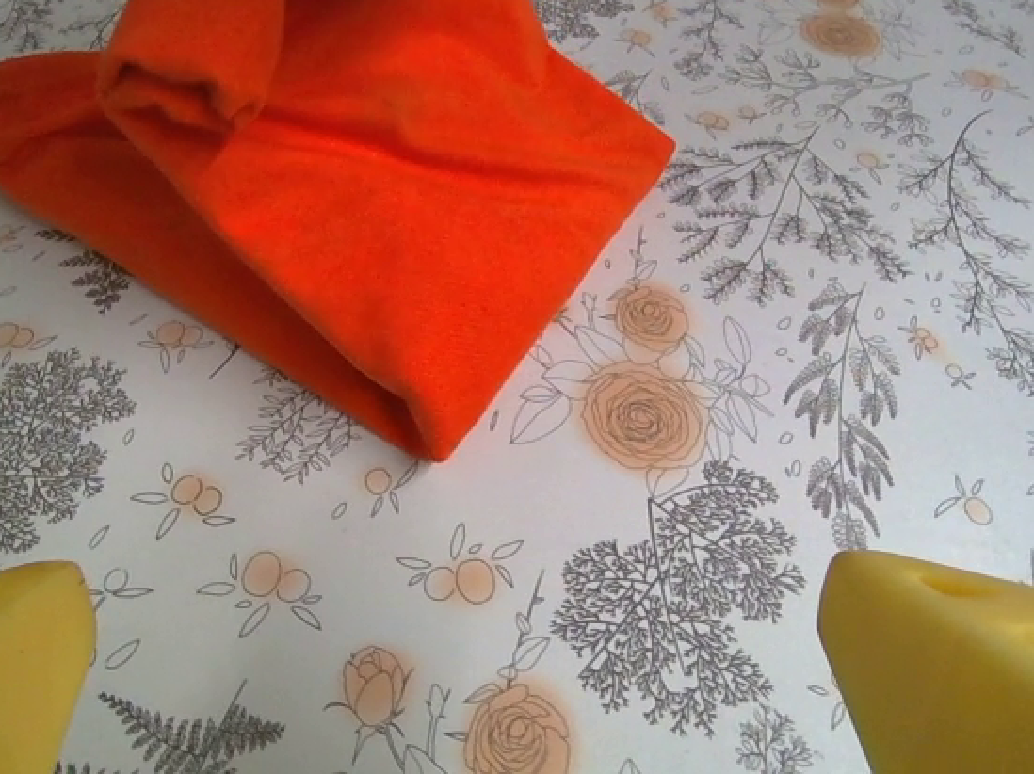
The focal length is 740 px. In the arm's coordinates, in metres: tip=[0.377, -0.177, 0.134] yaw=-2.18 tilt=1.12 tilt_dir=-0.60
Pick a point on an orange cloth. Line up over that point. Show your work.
Orange cloth: at (345, 153)
Where the gripper would land: (464, 740)
Gap right in the picture ≈ -0.033 m
Gap up in the picture ≈ 0.152 m
Picture right, in the arm's axes = (cos(yaw), sin(yaw)) = (cos(-2.18), sin(-2.18)) = (-0.572, -0.820)
Picture up, in the arm's axes = (-sin(yaw), cos(yaw)) = (0.820, -0.572)
Move = gap right · picture right + gap up · picture up = -0.033 · (-0.572, -0.820) + 0.152 · (0.820, -0.572) = (0.144, -0.060) m
Goal = tip + move = (0.377, -0.177) + (0.144, -0.060) = (0.521, -0.237) m
Distance to move = √(0.144² + (-0.060)²) = 0.156 m
Lined up to begin with (within 0.02 m)? 0.156 ≥ 0.02, so no
